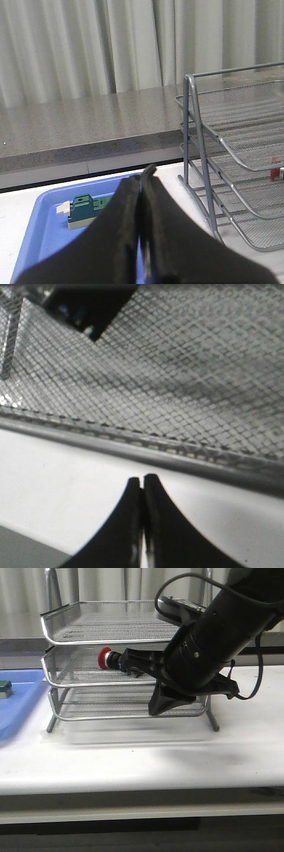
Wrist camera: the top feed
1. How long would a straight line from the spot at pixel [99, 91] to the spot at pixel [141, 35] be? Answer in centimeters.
It comes to 30.0 centimeters.
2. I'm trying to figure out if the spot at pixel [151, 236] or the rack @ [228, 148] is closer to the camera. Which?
The spot at pixel [151, 236] is closest.
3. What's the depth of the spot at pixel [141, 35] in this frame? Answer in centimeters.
Close to 119.1 centimeters.
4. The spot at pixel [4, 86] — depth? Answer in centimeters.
Depth: 121.3 centimeters.
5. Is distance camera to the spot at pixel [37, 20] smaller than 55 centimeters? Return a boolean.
false
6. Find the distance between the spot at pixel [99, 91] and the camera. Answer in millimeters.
Its depth is about 1280 millimeters.
